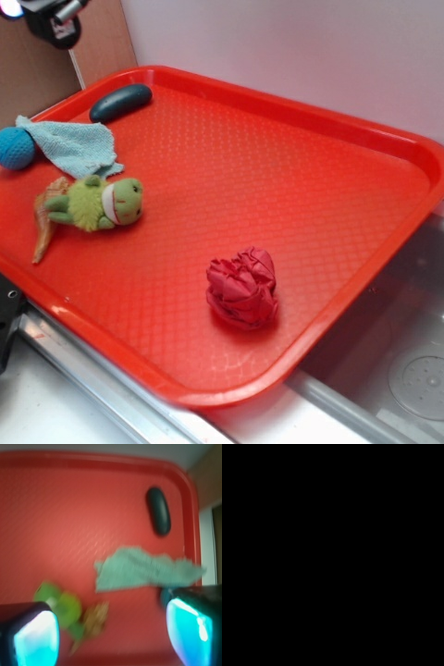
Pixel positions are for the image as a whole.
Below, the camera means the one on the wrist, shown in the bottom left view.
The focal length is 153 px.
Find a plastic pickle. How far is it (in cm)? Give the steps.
Position in the image: (158, 510)
Opposite edges: (152, 487), (166, 534)
Size in the image = sqrt((166 - 152)^2 + (534 - 487)^2) = 49 px
Physical size: about 7.2 cm
Distance from the camera = focal length * physical size / size in the image = 153 * 7.2 / 49 = 22.5 cm
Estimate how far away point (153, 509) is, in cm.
22.4
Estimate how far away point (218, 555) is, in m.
0.247
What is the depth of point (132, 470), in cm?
23.6
